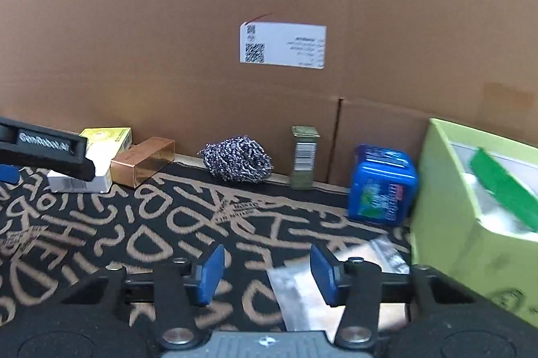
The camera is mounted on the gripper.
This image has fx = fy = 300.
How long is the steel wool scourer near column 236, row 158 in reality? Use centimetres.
6.4cm

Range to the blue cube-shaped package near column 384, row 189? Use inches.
9.5in

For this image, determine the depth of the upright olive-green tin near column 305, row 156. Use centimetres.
28.4cm

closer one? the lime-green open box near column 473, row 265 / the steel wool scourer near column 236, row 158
the lime-green open box

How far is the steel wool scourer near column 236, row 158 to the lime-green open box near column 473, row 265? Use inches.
8.8in

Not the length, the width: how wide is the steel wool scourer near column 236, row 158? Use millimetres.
45mm

